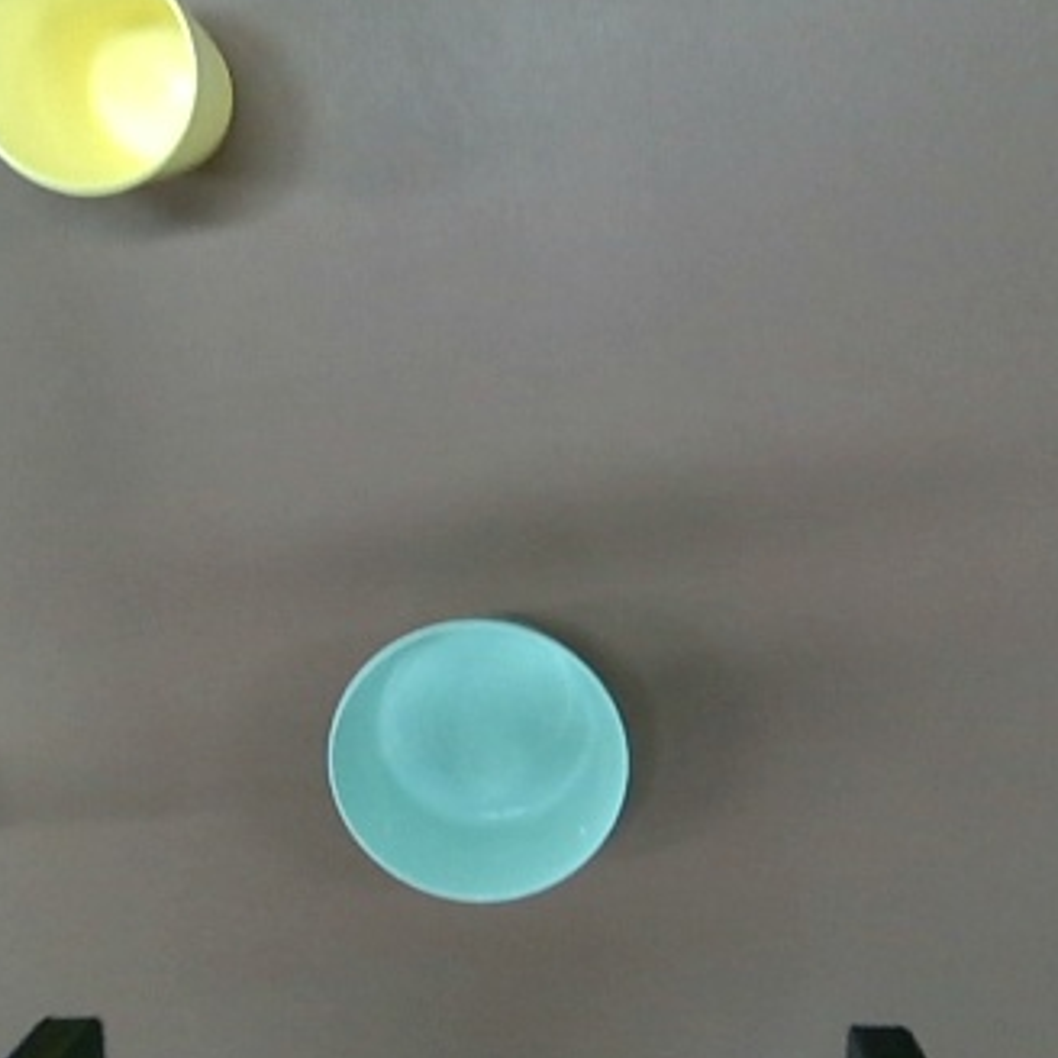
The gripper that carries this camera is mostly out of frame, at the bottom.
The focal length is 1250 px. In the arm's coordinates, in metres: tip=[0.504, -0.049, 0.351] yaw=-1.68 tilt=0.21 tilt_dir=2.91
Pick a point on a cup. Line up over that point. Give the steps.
Cup: at (95, 88)
Spot straight below the gripper: (557, 460)
Gap right in the image ~ -0.171 m
Gap up in the image ~ 0.148 m
Image right, in the arm's axes = (cos(yaw), sin(yaw)) = (cos(-1.68), sin(-1.68)) = (-0.109, -0.994)
Image up, in the arm's axes = (-sin(yaw), cos(yaw)) = (0.994, -0.109)
Move = gap right * image right + gap up * image up = -0.171 * (-0.109, -0.994) + 0.148 * (0.994, -0.109) = (0.166, 0.154) m
New position = tip + move = (0.504, -0.049) + (0.166, 0.154) = (0.670, 0.105) m
Length of the move = sqrt(0.166**2 + 0.154**2) = 0.226 m
Lined up to begin with (within 0.02 m)? 0.226 >= 0.02, so no
